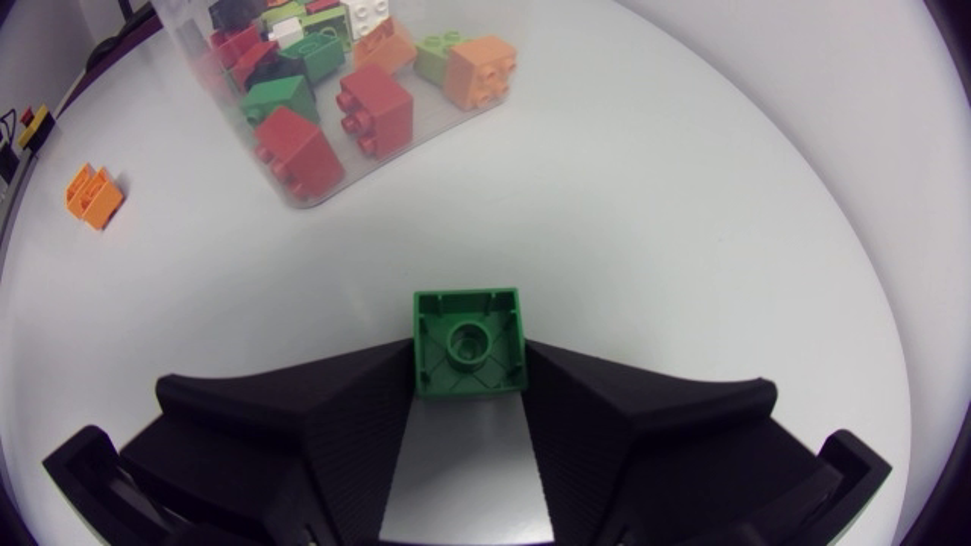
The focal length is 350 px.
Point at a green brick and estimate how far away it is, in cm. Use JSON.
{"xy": [471, 342], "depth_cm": 10.4}
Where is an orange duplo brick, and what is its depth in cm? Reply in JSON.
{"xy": [477, 85], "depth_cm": 15.1}
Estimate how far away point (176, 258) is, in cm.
12.4
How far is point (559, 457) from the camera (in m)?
0.066
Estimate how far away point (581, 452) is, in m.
0.055
